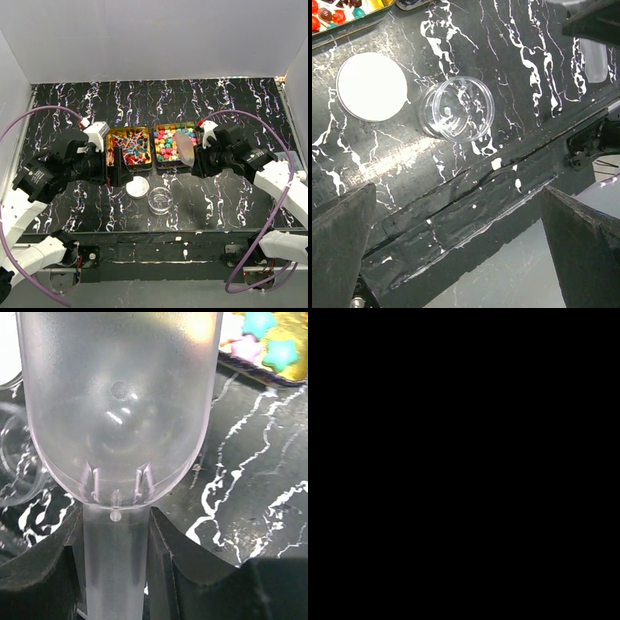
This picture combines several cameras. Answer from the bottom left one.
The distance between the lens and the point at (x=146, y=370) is 9.6 cm.
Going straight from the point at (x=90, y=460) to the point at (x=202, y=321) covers 5.4 cm.
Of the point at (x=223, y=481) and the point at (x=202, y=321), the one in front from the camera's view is the point at (x=202, y=321).
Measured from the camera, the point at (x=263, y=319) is 23.7 cm away.
